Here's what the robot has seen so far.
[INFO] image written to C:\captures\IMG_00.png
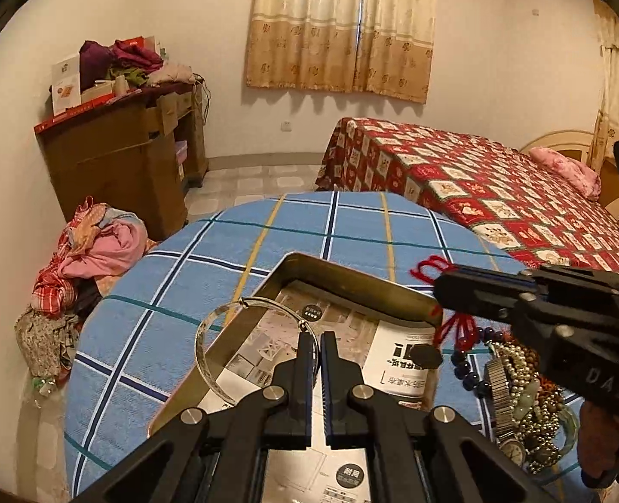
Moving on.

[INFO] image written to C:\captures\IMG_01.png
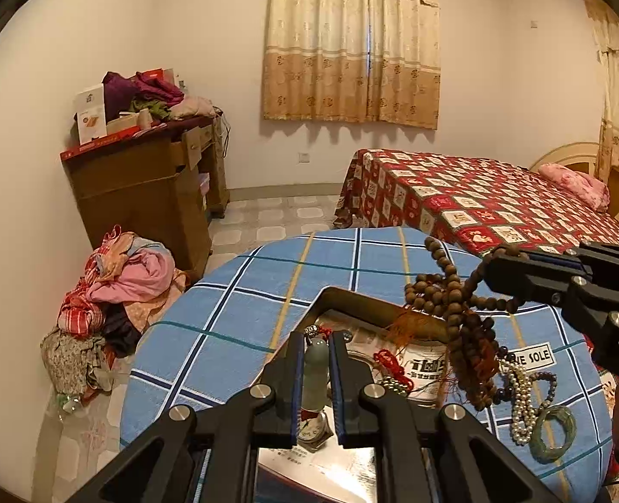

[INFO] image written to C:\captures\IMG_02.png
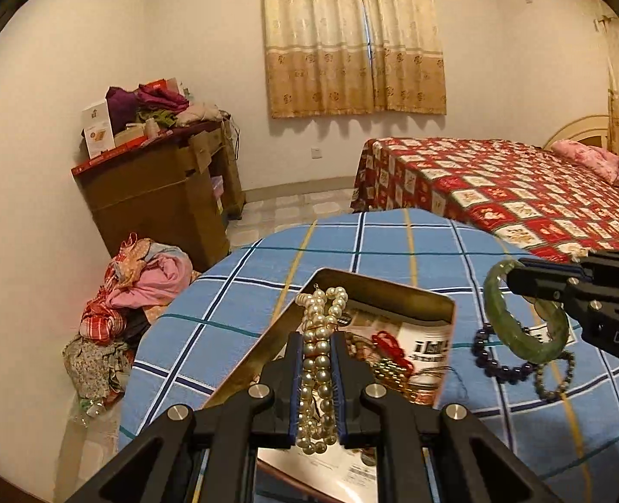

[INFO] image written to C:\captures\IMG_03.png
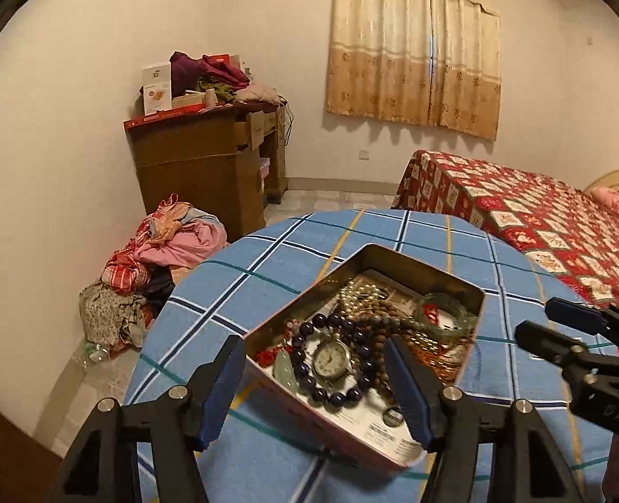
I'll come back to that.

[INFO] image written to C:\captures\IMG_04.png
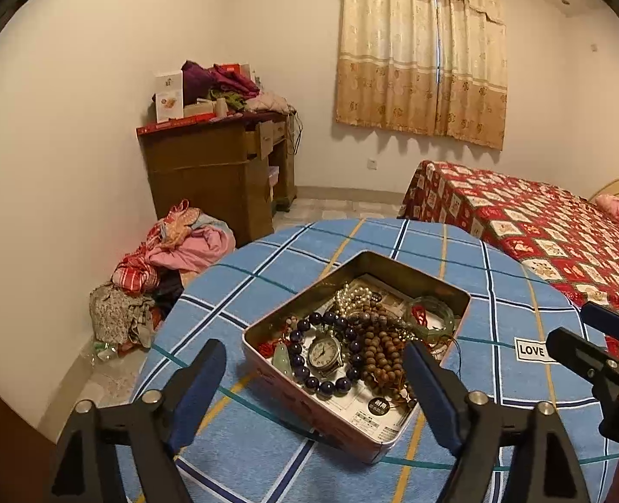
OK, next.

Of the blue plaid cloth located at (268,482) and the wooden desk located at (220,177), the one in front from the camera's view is the blue plaid cloth.
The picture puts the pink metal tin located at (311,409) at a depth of 16.4 cm.
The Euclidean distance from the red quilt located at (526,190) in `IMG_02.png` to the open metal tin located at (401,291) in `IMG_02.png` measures 64.7 cm.
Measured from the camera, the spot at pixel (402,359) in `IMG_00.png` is 20.1 cm away.
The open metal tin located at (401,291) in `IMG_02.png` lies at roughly 24.6 cm from the camera.
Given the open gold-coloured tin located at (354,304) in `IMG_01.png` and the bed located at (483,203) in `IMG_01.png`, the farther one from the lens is the bed.
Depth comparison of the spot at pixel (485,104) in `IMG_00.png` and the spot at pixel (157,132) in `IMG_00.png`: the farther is the spot at pixel (485,104) in `IMG_00.png`.
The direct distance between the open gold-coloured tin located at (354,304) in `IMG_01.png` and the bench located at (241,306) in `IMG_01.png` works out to 13.5 cm.
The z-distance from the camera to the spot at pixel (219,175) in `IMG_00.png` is 198.5 cm.
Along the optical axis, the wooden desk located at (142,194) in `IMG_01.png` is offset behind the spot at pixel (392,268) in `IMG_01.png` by 57.1 cm.
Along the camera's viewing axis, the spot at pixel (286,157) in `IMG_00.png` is 214.7 cm out.
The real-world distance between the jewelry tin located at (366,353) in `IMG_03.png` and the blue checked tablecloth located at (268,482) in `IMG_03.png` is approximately 12.8 cm.
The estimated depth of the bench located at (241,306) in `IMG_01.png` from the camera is 31.1 cm.
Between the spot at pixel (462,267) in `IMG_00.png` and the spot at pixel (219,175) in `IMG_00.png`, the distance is 212.6 cm.
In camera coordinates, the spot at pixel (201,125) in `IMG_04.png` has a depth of 102.2 cm.
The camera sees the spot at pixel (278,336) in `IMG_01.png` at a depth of 27.8 cm.
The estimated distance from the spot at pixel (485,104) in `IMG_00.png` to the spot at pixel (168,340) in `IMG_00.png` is 297.4 cm.
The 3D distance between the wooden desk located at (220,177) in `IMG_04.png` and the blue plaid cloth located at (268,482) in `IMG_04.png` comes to 119.6 cm.
